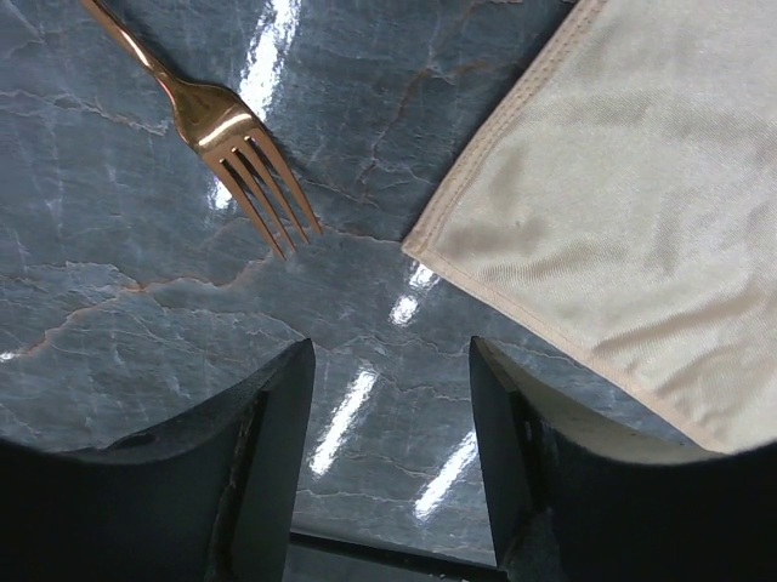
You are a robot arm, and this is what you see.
State the lateral offset of the cloth @ (605, 212) with respect to the gripper tips. -> right: 0.080 metres
How far past the fingertips, in the pointing direction, is the cloth @ (605, 212)? -> 0.054 metres
My fingers vs the fork @ (216, 124): how far apart, left to right? -> left: 0.056 metres
How far ahead of your fingertips is the fork @ (216, 124), counting only the way the gripper faces? -> 0.059 metres
